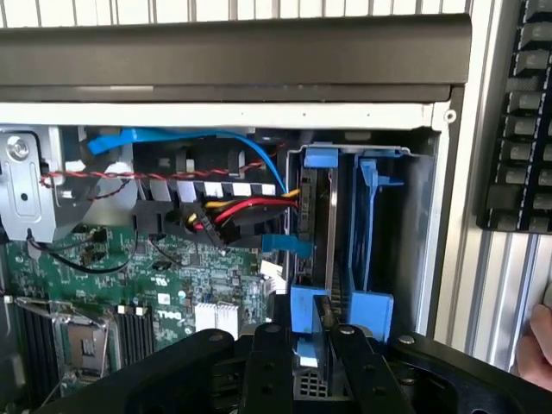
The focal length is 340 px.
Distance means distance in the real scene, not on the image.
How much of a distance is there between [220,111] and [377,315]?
13.1 cm

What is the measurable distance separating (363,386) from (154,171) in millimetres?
211

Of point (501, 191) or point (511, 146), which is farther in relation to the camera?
point (501, 191)

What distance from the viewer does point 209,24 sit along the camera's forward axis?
0.511ft

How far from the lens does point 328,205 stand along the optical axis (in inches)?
7.03

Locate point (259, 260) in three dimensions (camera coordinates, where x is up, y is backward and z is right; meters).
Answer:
(-0.049, -0.333, -0.016)

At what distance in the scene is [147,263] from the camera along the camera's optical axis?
13.94 inches

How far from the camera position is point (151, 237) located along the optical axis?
328 mm

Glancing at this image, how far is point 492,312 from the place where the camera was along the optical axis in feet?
1.088

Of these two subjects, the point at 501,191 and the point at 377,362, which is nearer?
the point at 377,362

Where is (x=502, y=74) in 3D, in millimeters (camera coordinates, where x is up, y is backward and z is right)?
(115, -282, 191)

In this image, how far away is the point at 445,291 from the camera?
1.080ft

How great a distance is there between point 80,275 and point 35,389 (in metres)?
0.171

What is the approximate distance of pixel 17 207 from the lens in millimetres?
266

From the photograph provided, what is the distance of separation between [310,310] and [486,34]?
0.276m

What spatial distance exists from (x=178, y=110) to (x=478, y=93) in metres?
0.263

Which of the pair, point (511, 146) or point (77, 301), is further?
point (77, 301)

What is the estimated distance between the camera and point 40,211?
0.264 m

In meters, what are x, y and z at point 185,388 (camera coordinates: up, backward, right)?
(-0.045, -0.084, -0.023)

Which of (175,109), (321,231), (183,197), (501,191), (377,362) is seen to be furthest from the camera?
(501,191)

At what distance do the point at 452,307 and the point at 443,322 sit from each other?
0.018 m

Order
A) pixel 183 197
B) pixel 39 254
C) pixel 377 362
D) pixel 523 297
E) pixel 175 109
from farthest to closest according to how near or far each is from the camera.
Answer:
pixel 39 254 → pixel 523 297 → pixel 183 197 → pixel 175 109 → pixel 377 362

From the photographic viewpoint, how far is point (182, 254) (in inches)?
13.60
